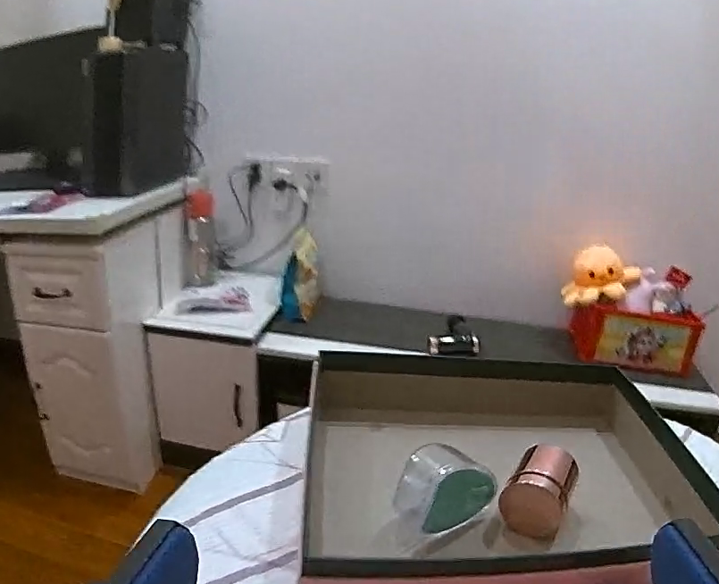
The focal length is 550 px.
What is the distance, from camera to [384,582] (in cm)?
24.9

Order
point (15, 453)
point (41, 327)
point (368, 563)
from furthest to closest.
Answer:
point (15, 453), point (41, 327), point (368, 563)

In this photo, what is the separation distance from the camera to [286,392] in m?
1.309

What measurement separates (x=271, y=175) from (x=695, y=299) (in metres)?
1.284

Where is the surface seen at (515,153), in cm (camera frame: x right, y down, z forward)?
(40.7, -37.9, 140.3)

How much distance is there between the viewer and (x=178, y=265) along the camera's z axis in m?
1.445

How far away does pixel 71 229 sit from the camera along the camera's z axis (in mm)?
1064

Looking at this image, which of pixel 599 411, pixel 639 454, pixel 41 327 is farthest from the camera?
pixel 41 327

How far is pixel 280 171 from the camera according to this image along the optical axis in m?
1.503

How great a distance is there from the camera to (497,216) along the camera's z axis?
4.796 ft

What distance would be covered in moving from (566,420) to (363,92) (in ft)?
3.819

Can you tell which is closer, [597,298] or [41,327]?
[41,327]

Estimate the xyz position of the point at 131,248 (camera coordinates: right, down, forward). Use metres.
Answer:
(-0.530, -0.112, 1.207)

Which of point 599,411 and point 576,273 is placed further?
point 576,273

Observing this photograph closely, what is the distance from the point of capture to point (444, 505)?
0.314 metres

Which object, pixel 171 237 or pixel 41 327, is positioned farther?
pixel 171 237

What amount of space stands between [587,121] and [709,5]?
54.0cm

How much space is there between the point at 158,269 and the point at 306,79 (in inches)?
25.00

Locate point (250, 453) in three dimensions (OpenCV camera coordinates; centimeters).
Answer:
(-8.7, 12.3, 41.1)

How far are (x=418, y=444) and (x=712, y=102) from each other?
140.7cm

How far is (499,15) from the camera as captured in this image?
4.259 ft

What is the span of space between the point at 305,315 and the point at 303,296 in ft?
0.176

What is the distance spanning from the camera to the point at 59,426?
1263mm
